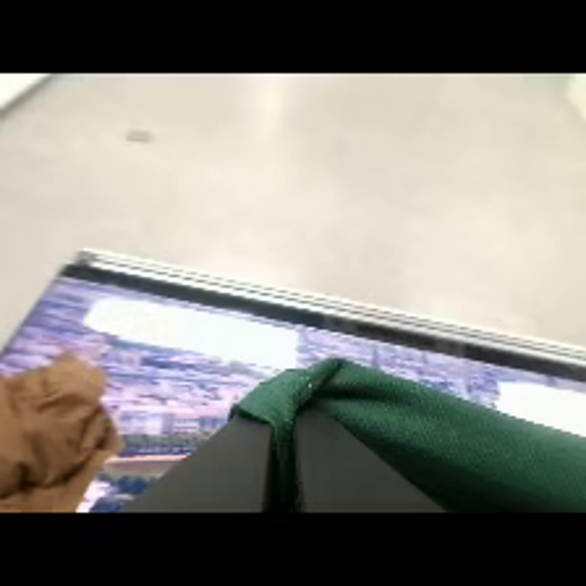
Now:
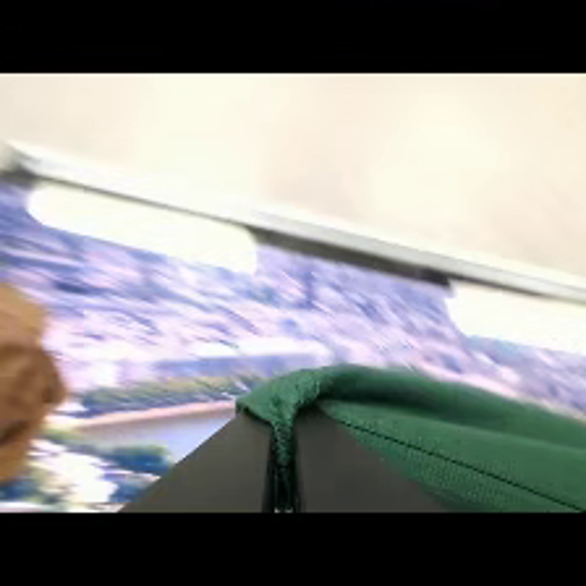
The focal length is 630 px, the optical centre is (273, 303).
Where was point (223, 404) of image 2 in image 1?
hidden
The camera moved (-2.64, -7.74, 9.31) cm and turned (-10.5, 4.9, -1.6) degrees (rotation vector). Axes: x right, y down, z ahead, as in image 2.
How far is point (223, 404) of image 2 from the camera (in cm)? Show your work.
In image 1: hidden, so can't triangulate
Depth by eye ≈ 87.3 cm
